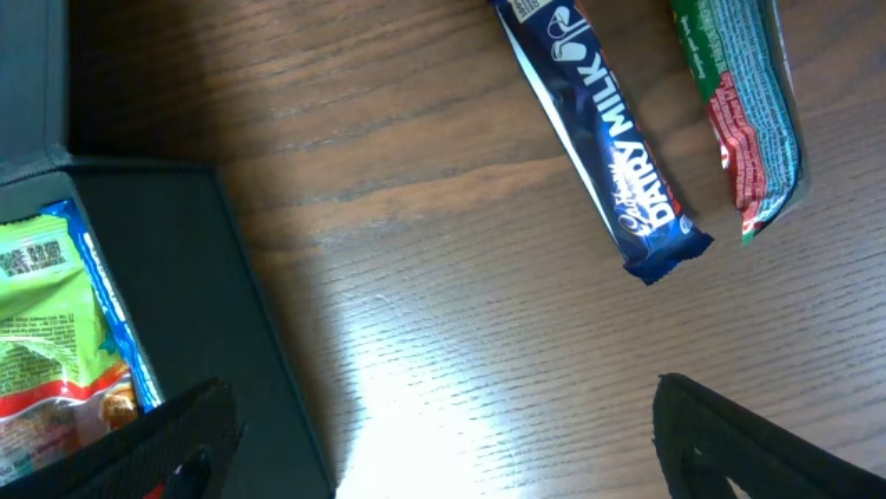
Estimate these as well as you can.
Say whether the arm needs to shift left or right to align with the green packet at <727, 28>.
right
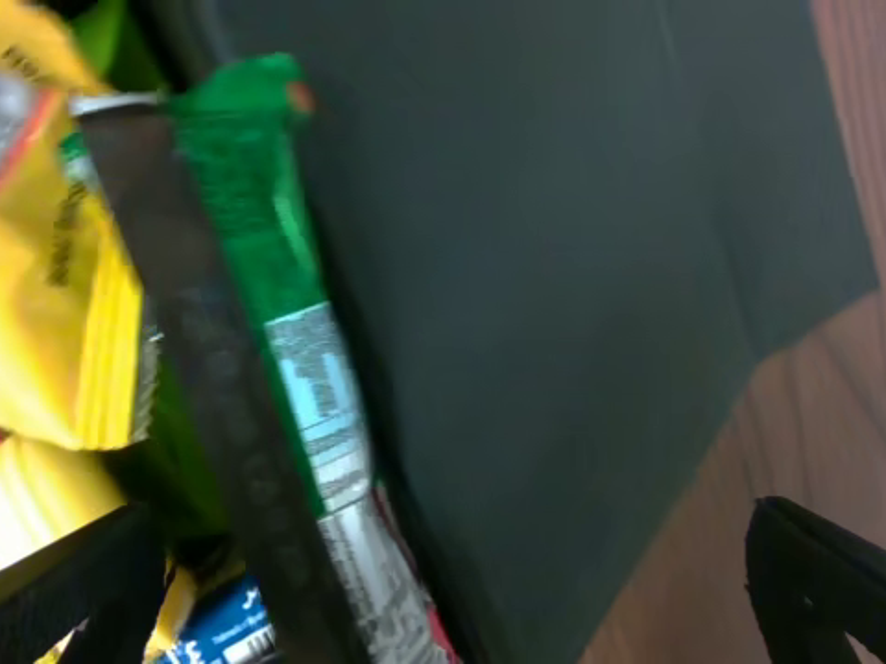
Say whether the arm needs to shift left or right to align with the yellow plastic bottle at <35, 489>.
left
